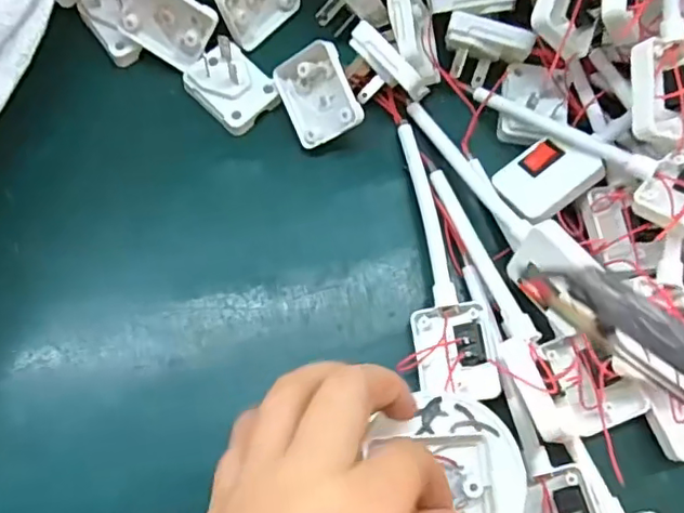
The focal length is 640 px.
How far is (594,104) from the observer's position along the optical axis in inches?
13.98

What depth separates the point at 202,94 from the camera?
35.3 centimetres

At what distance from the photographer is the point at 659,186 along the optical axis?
30.9 cm

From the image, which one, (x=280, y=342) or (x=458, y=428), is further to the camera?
(x=280, y=342)

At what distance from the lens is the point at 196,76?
0.354 meters

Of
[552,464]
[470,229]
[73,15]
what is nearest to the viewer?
[552,464]

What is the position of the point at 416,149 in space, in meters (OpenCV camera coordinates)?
(0.041, -0.059, 0.353)

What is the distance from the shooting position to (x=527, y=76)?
0.369 metres

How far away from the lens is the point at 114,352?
0.319 meters

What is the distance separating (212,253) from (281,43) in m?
0.138

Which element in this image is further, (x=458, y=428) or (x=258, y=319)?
(x=258, y=319)

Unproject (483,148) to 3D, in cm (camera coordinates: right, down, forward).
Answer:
(8.2, -6.2, 37.3)

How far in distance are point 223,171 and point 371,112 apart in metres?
0.091

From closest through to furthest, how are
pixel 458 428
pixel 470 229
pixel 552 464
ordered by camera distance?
pixel 458 428, pixel 552 464, pixel 470 229

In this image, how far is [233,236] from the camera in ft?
1.121

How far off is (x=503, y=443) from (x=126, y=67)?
286 millimetres

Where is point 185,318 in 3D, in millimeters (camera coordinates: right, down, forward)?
(-80, 32, 324)

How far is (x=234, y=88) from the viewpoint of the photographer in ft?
1.154

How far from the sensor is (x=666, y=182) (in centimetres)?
30.9

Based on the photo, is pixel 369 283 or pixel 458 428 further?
pixel 369 283

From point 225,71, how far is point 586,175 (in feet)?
0.657

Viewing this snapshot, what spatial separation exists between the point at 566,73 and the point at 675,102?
0.076 metres

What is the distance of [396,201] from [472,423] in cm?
13.7
